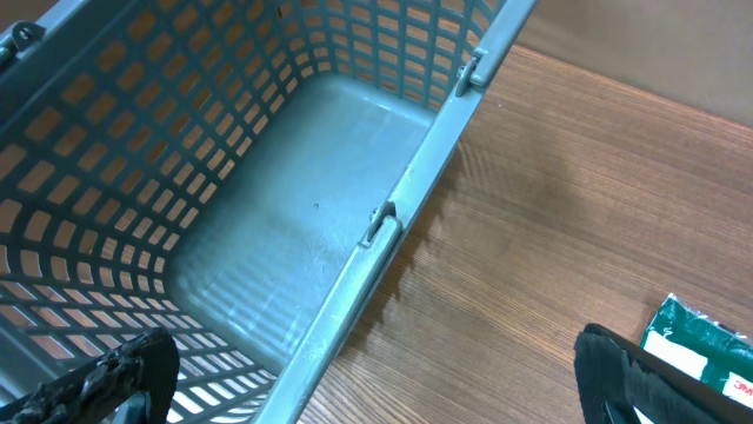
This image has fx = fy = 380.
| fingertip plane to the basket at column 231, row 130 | 14.4 inches |
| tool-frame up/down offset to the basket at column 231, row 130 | Down 1.4 inches |
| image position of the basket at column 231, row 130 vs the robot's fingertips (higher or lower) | Higher |
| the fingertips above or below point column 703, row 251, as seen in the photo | Below |
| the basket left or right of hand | Left |
